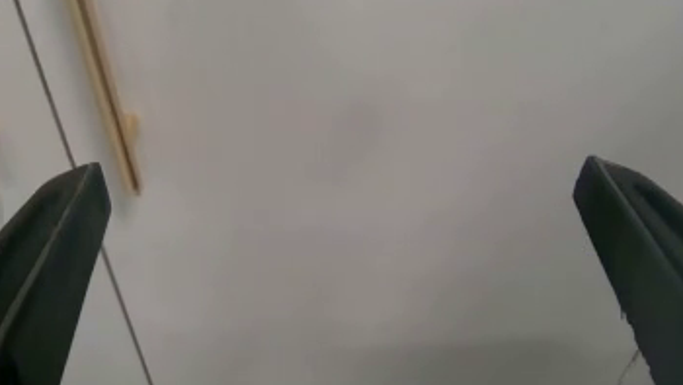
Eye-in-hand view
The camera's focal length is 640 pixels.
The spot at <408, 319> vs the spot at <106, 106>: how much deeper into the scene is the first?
170 millimetres
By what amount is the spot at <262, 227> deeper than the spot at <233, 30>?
96 millimetres
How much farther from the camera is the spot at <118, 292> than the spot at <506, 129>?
67 millimetres
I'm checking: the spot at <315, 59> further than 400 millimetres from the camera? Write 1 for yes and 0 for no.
0
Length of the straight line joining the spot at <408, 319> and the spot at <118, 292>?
207 millimetres
